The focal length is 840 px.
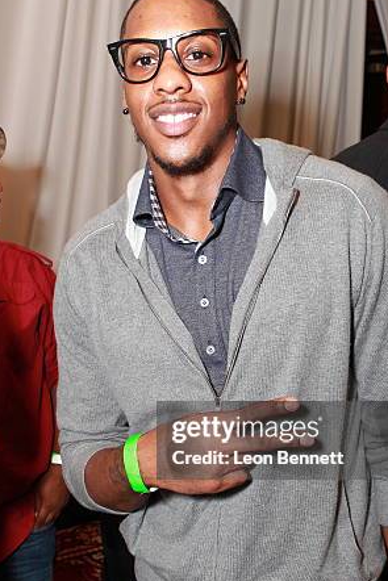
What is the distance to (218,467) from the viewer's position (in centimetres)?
110

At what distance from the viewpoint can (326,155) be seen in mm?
3641

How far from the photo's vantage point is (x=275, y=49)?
3446 mm

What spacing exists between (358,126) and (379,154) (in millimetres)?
2024

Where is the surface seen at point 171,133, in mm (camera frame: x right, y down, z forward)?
(-32, -223, 1202)

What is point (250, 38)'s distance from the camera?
3.35m

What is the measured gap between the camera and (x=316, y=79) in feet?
11.7

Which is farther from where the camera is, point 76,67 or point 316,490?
point 76,67

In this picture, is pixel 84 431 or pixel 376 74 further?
pixel 376 74

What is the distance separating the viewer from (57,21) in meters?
2.72

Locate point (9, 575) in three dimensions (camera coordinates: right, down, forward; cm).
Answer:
(-42, 65, 192)

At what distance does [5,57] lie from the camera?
2655mm

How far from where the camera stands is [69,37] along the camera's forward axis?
109 inches

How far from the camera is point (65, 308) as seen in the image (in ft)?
4.17

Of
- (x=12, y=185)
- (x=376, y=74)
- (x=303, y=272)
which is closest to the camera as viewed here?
(x=303, y=272)

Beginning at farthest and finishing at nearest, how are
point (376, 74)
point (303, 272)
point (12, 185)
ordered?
point (376, 74) → point (12, 185) → point (303, 272)

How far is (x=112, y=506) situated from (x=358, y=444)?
37cm

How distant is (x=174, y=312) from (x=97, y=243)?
0.17 meters

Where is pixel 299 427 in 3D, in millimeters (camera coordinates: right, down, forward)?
(141, 185, 1128)

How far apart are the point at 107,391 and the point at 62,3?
5.98ft

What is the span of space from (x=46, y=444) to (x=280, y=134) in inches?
80.2

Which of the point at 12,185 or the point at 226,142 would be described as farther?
the point at 12,185

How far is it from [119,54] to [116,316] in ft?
1.33
